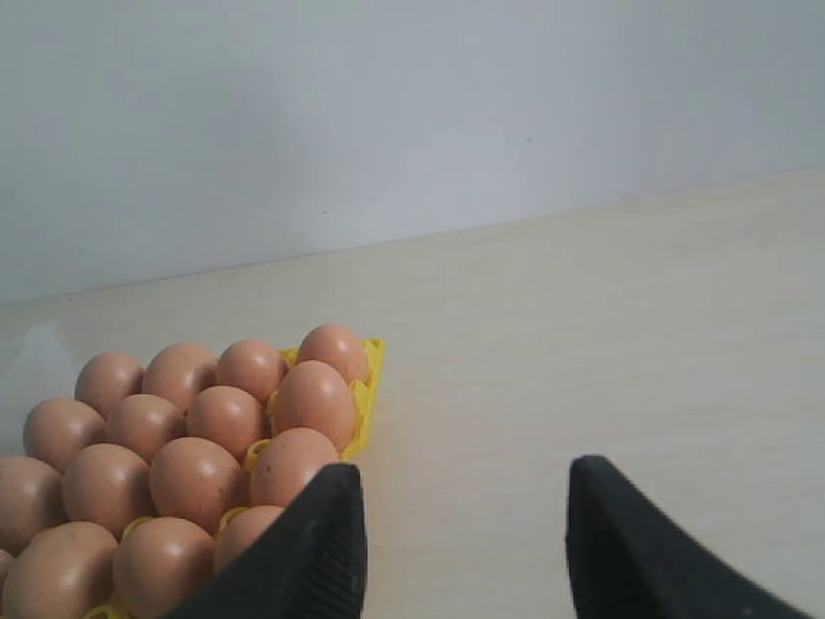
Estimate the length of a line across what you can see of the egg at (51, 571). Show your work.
Physical size ≈ 4.0 cm
Edge pixels: (27, 547), (89, 608)
Apparent size = √((89 - 27)² + (608 - 547)²) = 87 px
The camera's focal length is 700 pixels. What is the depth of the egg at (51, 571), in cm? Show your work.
Distance from the camera = focal length × physical size / apparent size = 700 × 4.0 / 87 = 32.2 cm
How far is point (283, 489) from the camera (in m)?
0.308
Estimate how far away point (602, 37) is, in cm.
61.4
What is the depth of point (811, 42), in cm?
62.4
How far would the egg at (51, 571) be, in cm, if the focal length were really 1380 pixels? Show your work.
Distance from the camera = focal length × physical size / apparent size = 1380 × 4.0 / 87 = 63.4 cm
